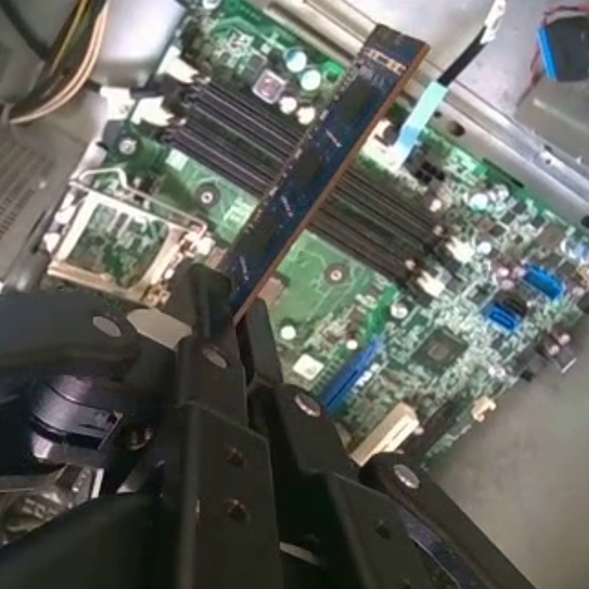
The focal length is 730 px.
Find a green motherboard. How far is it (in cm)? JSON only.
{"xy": [471, 289], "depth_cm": 36.1}
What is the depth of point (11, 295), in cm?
10.6
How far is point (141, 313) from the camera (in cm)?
12.9
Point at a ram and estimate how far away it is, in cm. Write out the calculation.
Location: (330, 171)
Endpoints: (230, 295), (404, 35)
Apparent span = √((404 - 230)² + (295 - 35)²) = 313 px
Physical span ≈ 5.9 cm
Depth = focal length × physical span / apparent span = 730 × 5.9 / 313 = 13.8 cm
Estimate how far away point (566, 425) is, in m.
0.347
